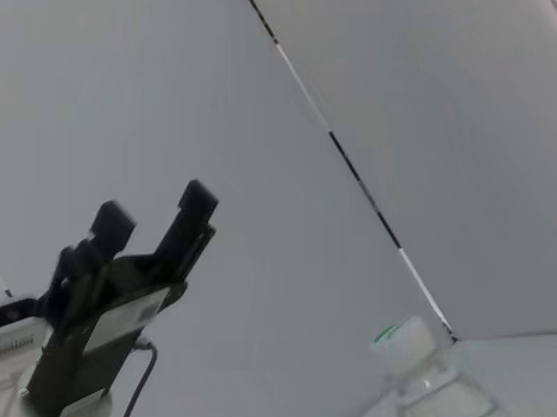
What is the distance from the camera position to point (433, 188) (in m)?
0.904

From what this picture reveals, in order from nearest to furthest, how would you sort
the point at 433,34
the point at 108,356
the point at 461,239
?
1. the point at 108,356
2. the point at 433,34
3. the point at 461,239

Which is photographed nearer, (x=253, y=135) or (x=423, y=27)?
(x=423, y=27)

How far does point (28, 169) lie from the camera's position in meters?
0.920

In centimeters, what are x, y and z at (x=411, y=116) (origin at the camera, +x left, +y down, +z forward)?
(-13.8, -9.6, 87.1)

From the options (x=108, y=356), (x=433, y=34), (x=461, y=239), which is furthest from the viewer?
(x=461, y=239)

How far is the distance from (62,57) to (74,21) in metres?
0.044

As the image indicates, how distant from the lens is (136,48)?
0.968m

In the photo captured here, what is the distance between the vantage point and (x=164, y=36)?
97.8 centimetres

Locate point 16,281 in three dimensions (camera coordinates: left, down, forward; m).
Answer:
(0.275, 0.076, 0.905)

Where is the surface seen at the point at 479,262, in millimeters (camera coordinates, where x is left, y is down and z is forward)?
(-215, 58, 903)

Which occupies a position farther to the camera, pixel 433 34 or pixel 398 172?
pixel 398 172

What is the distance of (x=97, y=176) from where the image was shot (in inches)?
37.15

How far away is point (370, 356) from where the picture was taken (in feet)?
3.365

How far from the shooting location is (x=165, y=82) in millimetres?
975

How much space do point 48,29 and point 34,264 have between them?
0.847 feet

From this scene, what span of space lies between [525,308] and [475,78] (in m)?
0.261

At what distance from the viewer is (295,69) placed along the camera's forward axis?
101.9 centimetres

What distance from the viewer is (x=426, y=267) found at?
99.8 centimetres

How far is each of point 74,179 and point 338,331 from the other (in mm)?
355

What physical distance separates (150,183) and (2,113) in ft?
0.570

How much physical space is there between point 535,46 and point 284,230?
0.416 metres

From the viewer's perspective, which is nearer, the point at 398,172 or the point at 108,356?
the point at 108,356
